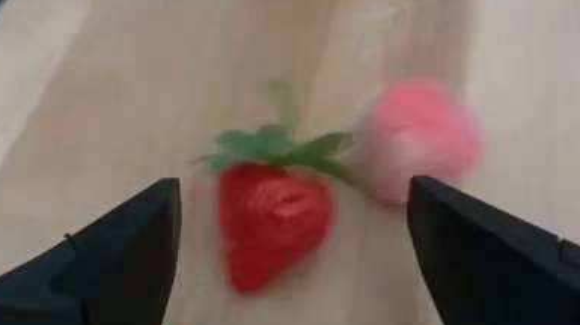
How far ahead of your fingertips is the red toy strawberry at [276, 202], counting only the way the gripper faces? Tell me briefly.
Roughly 14 mm.

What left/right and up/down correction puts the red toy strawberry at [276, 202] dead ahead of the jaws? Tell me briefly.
Roughly 3 mm left and 10 mm down.

